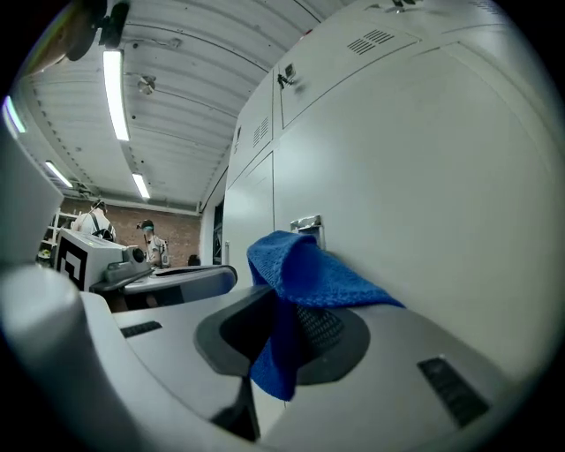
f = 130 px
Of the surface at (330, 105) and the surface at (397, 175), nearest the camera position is the surface at (397, 175).
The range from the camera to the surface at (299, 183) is 17 cm.
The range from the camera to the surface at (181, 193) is 352 cm.
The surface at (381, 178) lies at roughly 9 cm from the camera.
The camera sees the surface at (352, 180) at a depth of 11 cm.
